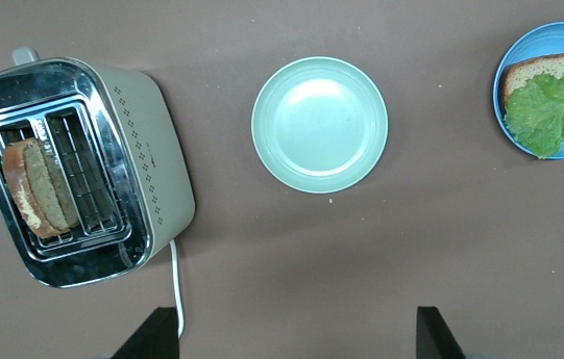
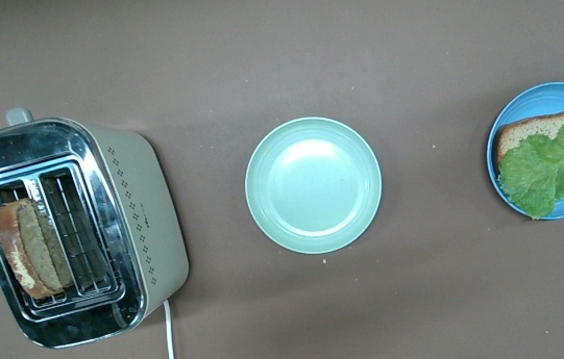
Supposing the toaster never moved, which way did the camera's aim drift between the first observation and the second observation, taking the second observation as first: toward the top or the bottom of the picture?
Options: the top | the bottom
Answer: the bottom
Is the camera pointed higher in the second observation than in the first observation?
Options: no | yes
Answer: yes
